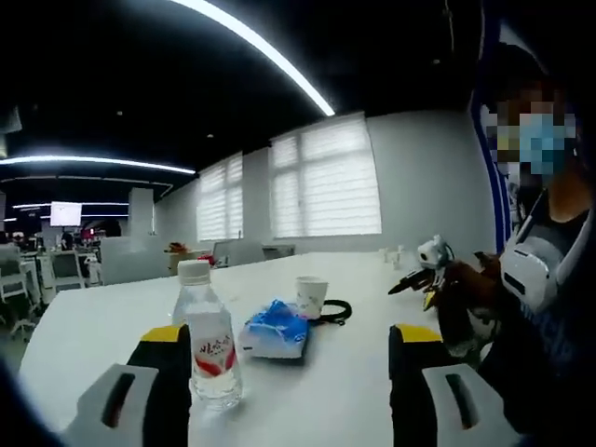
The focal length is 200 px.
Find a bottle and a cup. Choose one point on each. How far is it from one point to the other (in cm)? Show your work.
Bottle: pixel (216, 382), depth ~ 14.5 cm
Cup: pixel (311, 288), depth ~ 39.1 cm
Offset across the image ~ 11.7 cm
Depth offset = 39.1 - 14.5 = 24.6 cm
Distance = sqrt(offset across the image**2 + depth offset**2) = sqrt(11.7**2 + 24.6**2) = 27.2 cm
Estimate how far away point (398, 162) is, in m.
2.178
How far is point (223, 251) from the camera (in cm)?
294.7
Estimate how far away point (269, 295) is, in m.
0.643
